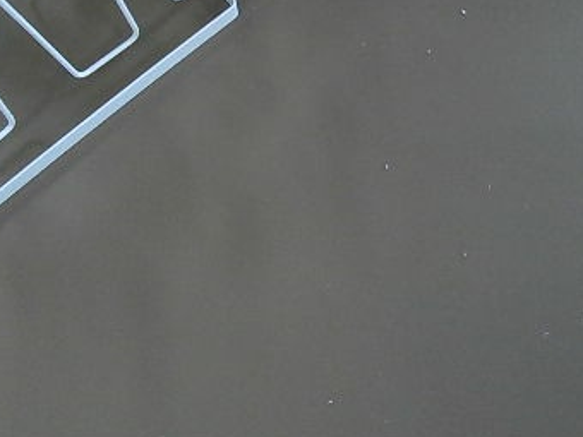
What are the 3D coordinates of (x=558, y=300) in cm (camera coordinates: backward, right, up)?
(-43.6, 14.6, -4.5)

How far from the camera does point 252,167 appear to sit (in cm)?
45.7

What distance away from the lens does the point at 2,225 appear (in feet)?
1.484

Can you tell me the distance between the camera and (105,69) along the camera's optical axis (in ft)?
1.546

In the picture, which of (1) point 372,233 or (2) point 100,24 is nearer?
(1) point 372,233

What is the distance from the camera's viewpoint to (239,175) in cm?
45.6

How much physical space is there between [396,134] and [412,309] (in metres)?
0.100

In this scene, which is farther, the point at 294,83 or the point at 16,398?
the point at 294,83

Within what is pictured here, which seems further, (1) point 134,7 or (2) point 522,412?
(1) point 134,7

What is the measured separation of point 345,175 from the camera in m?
0.454

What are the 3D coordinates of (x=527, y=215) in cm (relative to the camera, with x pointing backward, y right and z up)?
(-44.7, 13.3, 0.2)

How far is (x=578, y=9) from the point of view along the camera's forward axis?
0.474 m

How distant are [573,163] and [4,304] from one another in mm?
326

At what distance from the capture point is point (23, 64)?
1.552ft

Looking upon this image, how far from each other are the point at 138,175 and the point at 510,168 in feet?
0.698

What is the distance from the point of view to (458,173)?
453 mm

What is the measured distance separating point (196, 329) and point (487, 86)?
8.59 inches

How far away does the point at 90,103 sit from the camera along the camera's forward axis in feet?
1.533

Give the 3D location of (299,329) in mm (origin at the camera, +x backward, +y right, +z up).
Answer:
(-436, 4, -60)

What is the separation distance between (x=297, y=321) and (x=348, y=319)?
2.8cm
